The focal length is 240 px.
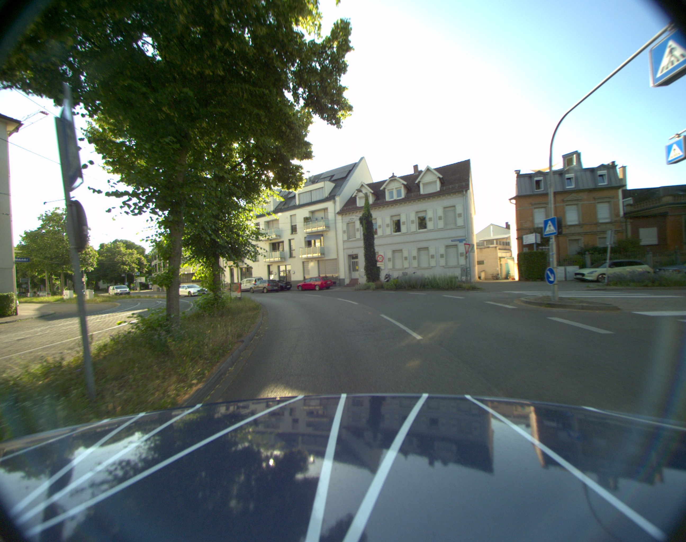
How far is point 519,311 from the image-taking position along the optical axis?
793cm

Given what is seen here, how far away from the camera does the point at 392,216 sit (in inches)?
981

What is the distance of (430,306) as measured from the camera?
9.99 m

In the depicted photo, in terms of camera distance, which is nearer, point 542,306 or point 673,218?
point 542,306

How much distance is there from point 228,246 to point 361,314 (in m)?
6.30

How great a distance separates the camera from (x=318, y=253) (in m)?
28.3

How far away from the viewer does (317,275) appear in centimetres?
2967

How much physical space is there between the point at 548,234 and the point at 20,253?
31693 millimetres

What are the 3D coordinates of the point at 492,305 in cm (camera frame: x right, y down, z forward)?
(574, 121, 934)

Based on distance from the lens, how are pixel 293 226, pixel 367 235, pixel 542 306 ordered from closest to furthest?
pixel 542 306 → pixel 367 235 → pixel 293 226

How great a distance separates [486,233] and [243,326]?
3108 inches

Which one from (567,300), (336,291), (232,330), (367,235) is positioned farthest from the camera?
(336,291)

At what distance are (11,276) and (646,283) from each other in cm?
3762

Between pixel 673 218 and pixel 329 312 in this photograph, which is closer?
pixel 329 312

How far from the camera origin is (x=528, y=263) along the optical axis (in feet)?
64.4

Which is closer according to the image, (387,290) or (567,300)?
(567,300)

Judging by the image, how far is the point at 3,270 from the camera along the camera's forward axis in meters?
16.1

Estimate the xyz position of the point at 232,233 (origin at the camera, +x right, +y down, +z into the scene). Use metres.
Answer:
(-4.63, -1.67, 9.97)

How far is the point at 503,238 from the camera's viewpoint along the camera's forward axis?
176 ft

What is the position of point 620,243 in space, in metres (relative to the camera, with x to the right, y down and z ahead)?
(23.62, -2.54, 20.62)

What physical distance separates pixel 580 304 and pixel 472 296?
4.21 m

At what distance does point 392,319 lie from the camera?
25.7 ft

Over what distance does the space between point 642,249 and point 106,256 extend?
117m
